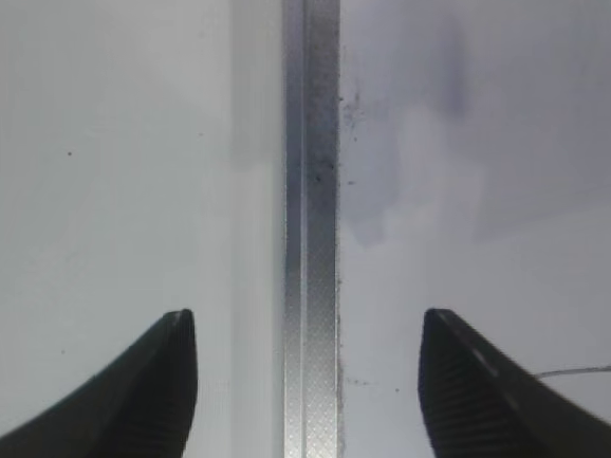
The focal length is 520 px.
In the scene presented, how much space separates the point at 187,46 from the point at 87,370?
109 mm

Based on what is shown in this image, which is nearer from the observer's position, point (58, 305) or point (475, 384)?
point (475, 384)

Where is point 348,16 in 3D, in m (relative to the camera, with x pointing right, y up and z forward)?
(0.014, 0.067, 0.164)

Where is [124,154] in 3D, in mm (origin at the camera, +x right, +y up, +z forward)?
(-58, 24, 165)

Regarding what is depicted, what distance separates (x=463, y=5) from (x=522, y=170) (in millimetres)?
56

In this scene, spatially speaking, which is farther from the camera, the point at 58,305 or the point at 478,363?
the point at 58,305

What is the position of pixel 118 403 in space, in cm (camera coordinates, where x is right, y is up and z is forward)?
(-2.8, -2.6, 8.0)

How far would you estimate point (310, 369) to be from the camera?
0.173 metres

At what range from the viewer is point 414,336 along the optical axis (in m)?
0.173

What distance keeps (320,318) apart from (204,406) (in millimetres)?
48

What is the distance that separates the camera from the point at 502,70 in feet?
0.549

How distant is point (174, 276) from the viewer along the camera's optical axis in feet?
0.553

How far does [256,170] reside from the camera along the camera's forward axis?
0.548 feet

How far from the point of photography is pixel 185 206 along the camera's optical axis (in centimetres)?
16.7

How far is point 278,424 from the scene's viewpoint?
0.174m

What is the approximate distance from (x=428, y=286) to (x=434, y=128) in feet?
0.168

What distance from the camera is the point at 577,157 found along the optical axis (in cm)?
17.1

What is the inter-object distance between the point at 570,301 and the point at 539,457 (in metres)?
0.123

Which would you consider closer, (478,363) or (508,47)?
(478,363)

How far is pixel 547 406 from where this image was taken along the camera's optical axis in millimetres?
80

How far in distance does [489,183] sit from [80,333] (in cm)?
14.1
